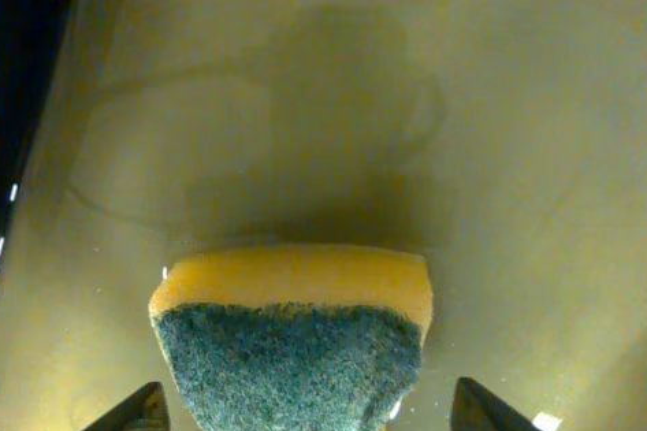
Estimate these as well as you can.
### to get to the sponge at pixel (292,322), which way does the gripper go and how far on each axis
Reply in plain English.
0.3cm to the left, 2.6cm up and 0.7cm back, relative to the hand.

